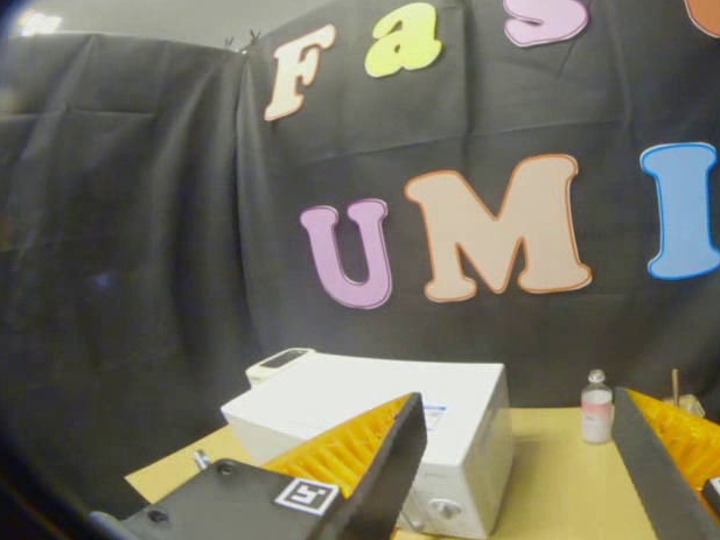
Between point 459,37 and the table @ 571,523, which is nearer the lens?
the table @ 571,523
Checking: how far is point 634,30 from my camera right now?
around 44.5 centimetres
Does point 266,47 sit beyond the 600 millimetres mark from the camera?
yes
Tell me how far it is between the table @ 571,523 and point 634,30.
around 103.9 centimetres
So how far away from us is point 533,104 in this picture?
around 60.5 centimetres
